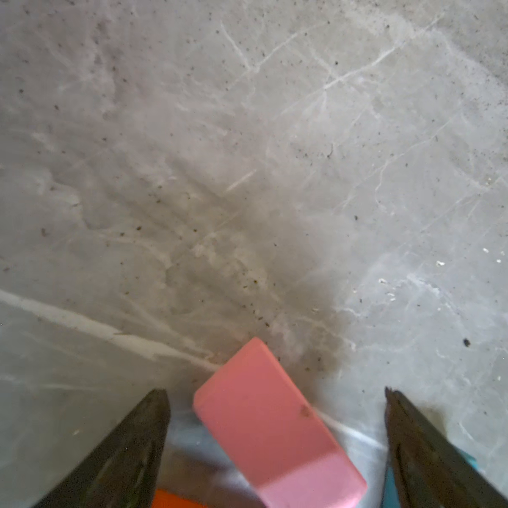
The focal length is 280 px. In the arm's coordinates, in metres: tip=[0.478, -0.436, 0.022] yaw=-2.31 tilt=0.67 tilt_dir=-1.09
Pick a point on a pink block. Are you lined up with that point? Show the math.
Pink block: at (271, 427)
Spot straight below the gripper: (272, 406)
Offset right in the image ~ -0.002 m
Offset up in the image ~ -0.002 m
Image right, in the arm's axes = (cos(yaw), sin(yaw)) = (cos(-2.31), sin(-2.31)) = (-0.674, -0.739)
Image up, in the arm's axes = (-sin(yaw), cos(yaw)) = (0.739, -0.674)
Move = offset right * image right + offset up * image up = -0.002 * (-0.674, -0.739) + (-0.002) * (0.739, -0.674) = (0.000, 0.003) m
Target = tip + move = (0.478, -0.436) + (0.000, 0.003) = (0.478, -0.433) m
Distance to move = sqrt(0.000**2 + 0.003**2) = 0.003 m
Lined up (within 0.02 m)? 0.003 < 0.02, so yes
